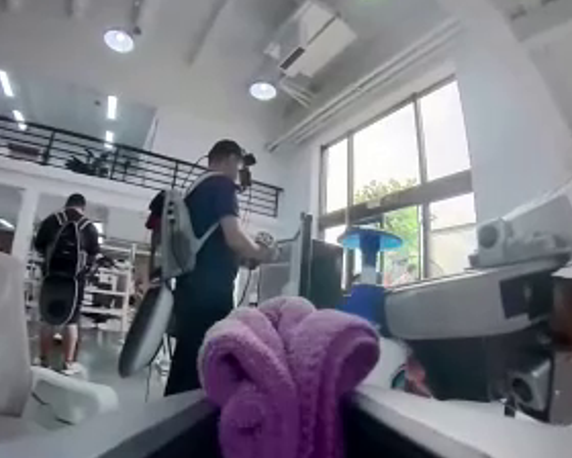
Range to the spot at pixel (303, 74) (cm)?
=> 573.9 cm
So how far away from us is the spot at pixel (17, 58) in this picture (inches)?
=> 171.0 in
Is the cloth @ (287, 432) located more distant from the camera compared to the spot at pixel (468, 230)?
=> no
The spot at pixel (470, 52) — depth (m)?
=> 3.499 m
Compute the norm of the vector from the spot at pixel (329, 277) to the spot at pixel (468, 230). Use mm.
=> 2892 mm
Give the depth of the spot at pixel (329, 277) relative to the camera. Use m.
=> 1.735 m
